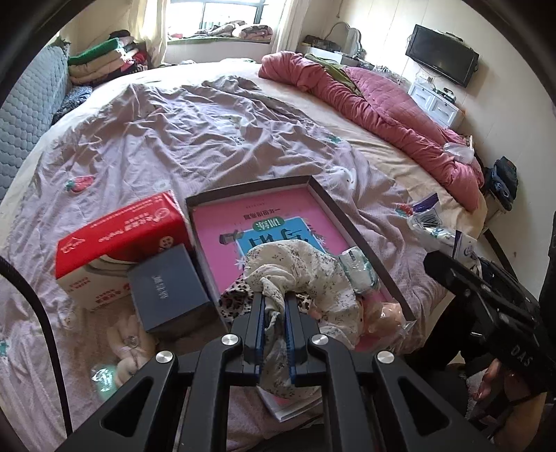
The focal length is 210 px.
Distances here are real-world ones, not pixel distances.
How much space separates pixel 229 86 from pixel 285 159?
0.462 m

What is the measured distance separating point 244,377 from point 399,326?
0.224 metres

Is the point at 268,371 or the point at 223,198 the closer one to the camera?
the point at 268,371

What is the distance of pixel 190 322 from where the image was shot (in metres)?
0.192

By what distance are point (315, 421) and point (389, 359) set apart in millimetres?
224

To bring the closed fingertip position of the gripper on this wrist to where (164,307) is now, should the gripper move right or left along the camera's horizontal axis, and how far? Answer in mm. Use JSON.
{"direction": "left", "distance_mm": 104}

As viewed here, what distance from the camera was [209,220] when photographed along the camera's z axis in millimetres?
297

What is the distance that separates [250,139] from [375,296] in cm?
42.8

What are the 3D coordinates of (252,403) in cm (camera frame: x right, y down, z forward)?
(-2.5, 16.9, 17.8)

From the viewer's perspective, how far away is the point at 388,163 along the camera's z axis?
0.557m

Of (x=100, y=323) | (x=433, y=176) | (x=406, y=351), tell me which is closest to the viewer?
(x=100, y=323)

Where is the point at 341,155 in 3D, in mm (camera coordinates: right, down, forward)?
(165, -221, 486)

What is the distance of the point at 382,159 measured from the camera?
568 mm

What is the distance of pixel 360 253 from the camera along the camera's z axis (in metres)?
0.233

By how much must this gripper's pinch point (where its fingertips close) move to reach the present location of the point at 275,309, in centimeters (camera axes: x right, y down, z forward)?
(0.0, 0.0, -2.4)

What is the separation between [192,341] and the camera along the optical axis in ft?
0.696

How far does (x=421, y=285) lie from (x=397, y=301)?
110mm

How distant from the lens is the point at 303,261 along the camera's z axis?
12.8cm

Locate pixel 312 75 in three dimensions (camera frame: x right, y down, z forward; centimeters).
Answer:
(17.4, -79.2, 76.9)

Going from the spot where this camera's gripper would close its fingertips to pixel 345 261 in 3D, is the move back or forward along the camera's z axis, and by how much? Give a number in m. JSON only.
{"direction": "forward", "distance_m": 0.107}

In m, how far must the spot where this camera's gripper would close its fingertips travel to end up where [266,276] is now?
0.023

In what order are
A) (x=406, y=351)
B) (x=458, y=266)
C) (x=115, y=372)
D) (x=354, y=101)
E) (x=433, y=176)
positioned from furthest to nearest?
(x=354, y=101)
(x=433, y=176)
(x=406, y=351)
(x=115, y=372)
(x=458, y=266)

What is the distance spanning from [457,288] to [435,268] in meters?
0.021

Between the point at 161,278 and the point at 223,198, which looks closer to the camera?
the point at 161,278

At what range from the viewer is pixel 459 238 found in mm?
98

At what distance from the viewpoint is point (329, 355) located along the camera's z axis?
69mm
